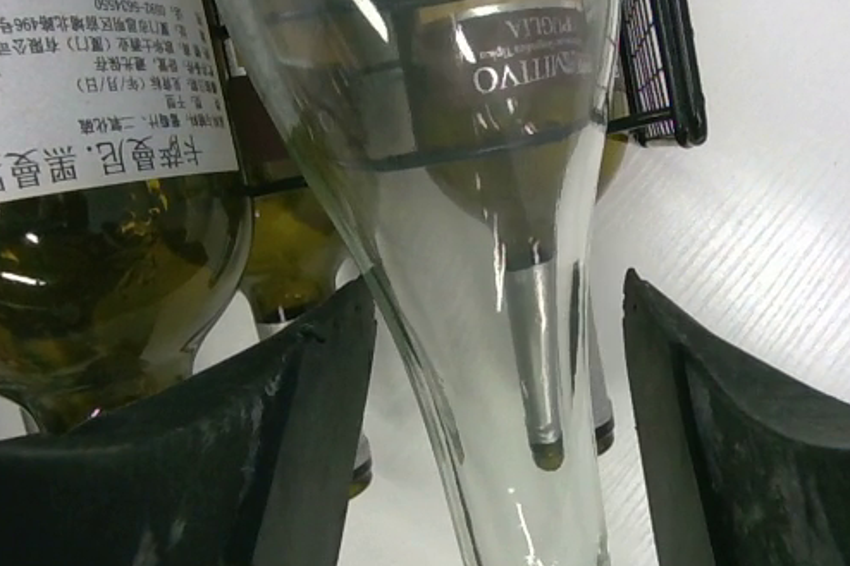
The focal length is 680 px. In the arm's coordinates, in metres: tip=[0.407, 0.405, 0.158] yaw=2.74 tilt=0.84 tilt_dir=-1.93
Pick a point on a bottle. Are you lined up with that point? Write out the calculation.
Bottle: pixel (110, 207)
Spot straight below the gripper: (525, 241)
Gap right in the image ≈ -0.068 m
Gap up in the image ≈ 0.021 m
Image right, in the arm's axes = (cos(yaw), sin(yaw)) = (cos(2.74), sin(2.74)) = (-0.920, 0.391)
Image up, in the arm's axes = (-sin(yaw), cos(yaw)) = (-0.391, -0.920)
Move = gap right × image right + gap up × image up = -0.068 × (-0.920, 0.391) + 0.021 × (-0.391, -0.920) = (0.054, -0.046) m
Goal = tip + move = (0.407, 0.405) + (0.054, -0.046) = (0.461, 0.359) m
Distance to move = √(0.054² + (-0.046)²) = 0.071 m
Lined up (within 0.02 m)? 0.071 ≥ 0.02, so no
